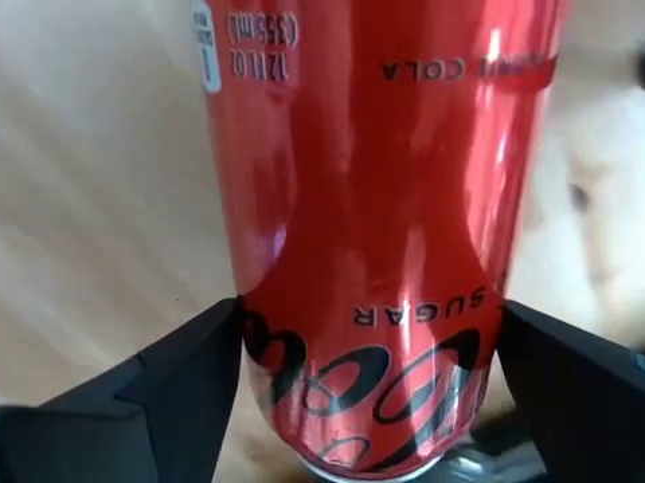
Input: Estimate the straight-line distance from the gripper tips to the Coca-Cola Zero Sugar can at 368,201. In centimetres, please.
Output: 4.9 centimetres
